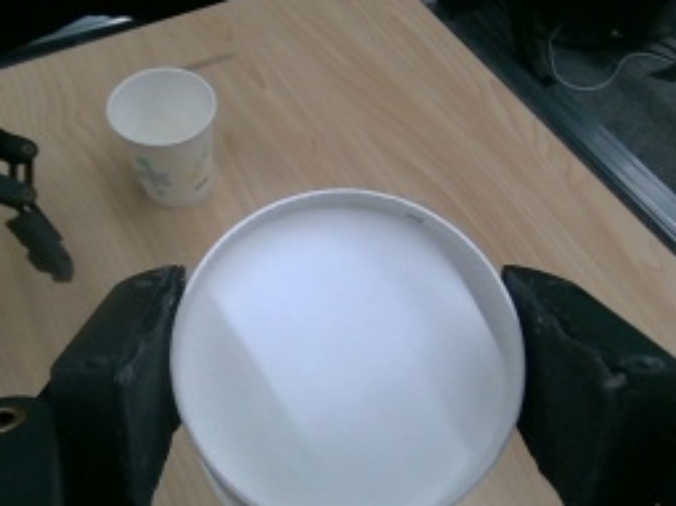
How much further from the camera does the spot at pixel column 43, row 192 appear to be than the spot at pixel column 518, row 504, in cm?
8.7 centimetres.
What's the range from the camera to the spot at pixel column 414, row 443, in cm?
8.4 centimetres.
Depth to the spot at pixel column 271, row 372, please. Use cm.
8.6 centimetres.
What is the depth value of the spot at pixel column 213, row 433, in cm?
8.1 centimetres.
Where along the depth axis is the spot at pixel column 377, row 435, counting from the camera, in cm?
8.4 centimetres.
depth from camera for the spot at pixel column 367, row 231
Use cm.
9.4 centimetres.
How much distance lies between the spot at pixel column 271, row 372 and the spot at pixel column 518, row 504, point to point, in cm?
30.7 centimetres.
Calculate the distance from the spot at pixel column 414, row 443 to the spot at pixel column 377, row 435. Use cm.
0.5 centimetres.
